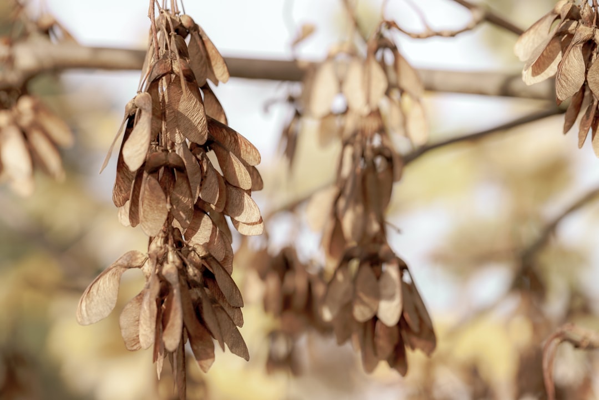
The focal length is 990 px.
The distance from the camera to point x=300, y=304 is 650 millimeters.
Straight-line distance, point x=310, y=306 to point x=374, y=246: 187 millimeters.
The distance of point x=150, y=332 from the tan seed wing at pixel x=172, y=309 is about 11 millimeters.
